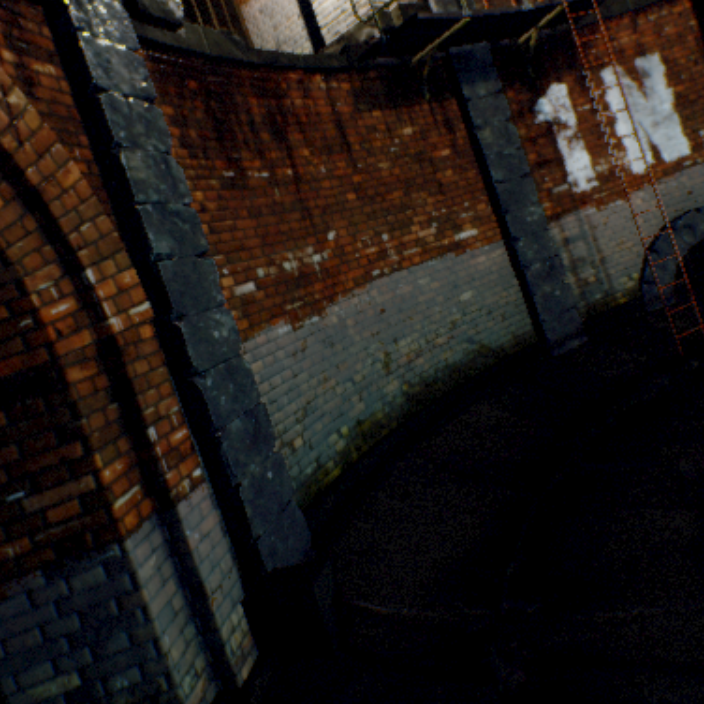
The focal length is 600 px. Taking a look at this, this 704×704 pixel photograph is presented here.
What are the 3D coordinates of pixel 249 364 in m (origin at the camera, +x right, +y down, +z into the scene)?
(-0.77, 0.07, 4.49)

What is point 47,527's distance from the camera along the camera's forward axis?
3182mm

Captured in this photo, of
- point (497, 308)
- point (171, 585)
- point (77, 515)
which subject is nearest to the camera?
point (77, 515)

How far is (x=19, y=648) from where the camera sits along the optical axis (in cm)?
323

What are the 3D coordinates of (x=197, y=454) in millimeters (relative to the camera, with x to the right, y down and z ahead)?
(-1014, 645, 3982)

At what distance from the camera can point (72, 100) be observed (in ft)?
12.0

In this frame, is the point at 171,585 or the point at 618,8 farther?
the point at 618,8

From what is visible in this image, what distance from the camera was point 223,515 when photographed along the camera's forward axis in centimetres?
406

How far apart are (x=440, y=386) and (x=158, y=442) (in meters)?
4.28

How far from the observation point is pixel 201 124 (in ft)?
16.2

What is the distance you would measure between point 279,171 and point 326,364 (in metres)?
1.96

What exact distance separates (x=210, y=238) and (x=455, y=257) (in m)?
3.76

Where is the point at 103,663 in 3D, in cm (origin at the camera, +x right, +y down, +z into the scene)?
(-130, 160, 329)

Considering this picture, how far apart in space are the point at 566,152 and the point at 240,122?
5147mm

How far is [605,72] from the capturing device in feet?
27.8

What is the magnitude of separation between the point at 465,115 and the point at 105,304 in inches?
237

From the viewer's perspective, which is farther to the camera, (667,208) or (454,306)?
(667,208)

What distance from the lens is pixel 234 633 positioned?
3.69 metres

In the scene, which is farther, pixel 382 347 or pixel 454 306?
pixel 454 306

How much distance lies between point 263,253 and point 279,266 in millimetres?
237

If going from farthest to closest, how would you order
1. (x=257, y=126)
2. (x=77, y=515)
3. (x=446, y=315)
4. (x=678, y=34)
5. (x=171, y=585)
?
1. (x=678, y=34)
2. (x=446, y=315)
3. (x=257, y=126)
4. (x=171, y=585)
5. (x=77, y=515)

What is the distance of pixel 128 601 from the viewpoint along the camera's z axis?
3266 mm

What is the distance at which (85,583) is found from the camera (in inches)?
127
